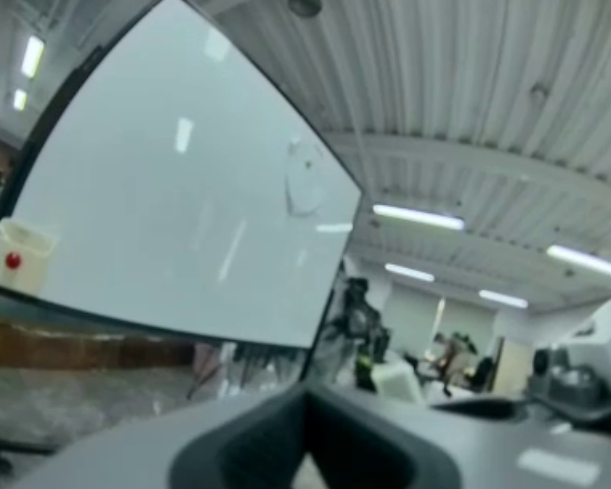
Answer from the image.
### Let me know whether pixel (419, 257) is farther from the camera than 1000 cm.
No

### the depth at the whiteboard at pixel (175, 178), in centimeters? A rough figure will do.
65 cm

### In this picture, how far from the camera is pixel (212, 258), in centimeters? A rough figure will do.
77 cm

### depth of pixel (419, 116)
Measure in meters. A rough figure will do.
2.24 m

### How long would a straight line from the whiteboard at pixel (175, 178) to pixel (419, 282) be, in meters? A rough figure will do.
5.29 m

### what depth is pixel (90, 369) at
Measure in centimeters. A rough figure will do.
136 cm

